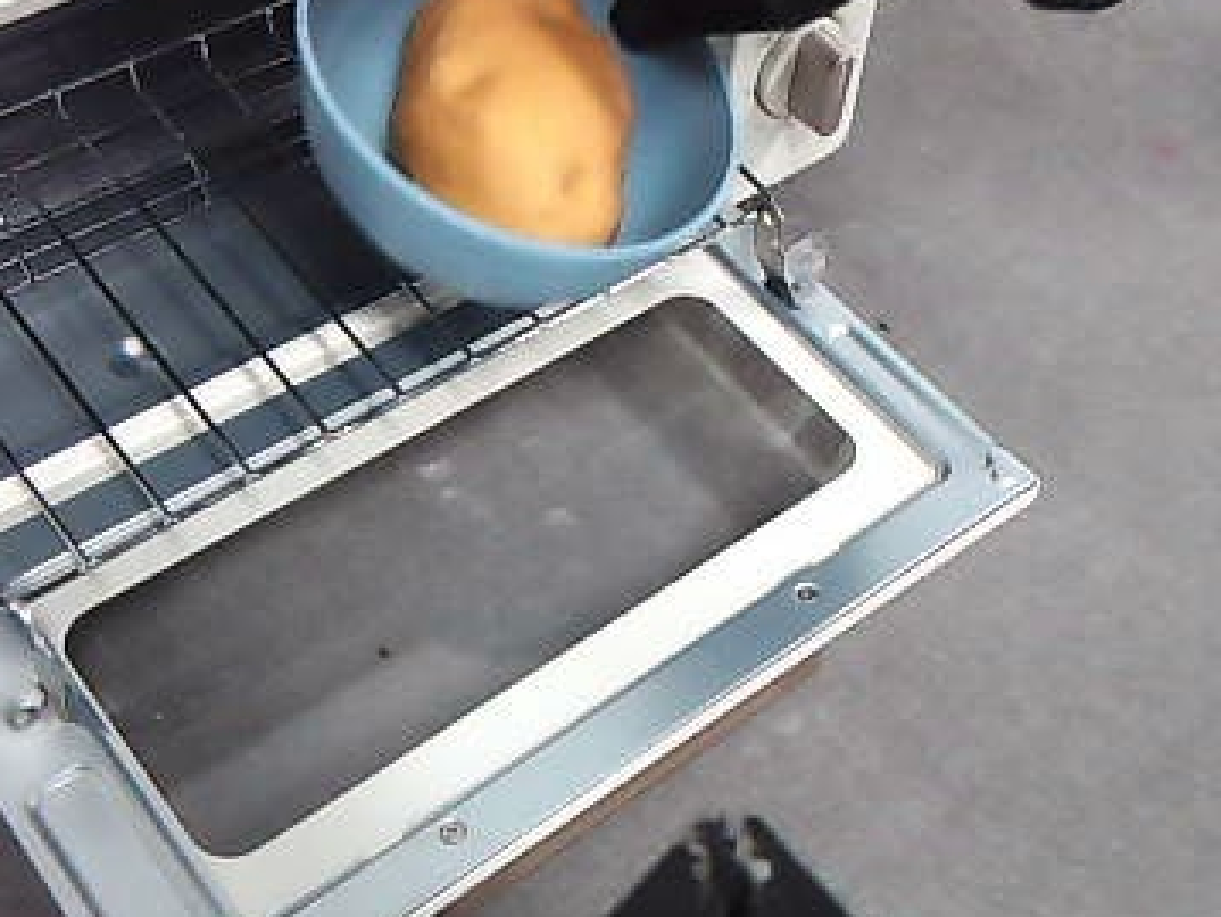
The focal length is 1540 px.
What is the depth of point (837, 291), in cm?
57.3
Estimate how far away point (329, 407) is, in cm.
47.9
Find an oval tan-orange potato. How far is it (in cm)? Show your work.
Position in the image: (516, 103)
Endpoints: (399, 90), (633, 117)
Size in pixels = sqrt((633 - 399)^2 + (117 - 90)^2) = 236 px
Physical size ≈ 6.4 cm
Distance = focal length * physical size / size in pixels = 1540 * 6.4 / 236 = 41.8 cm
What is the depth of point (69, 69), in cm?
52.6
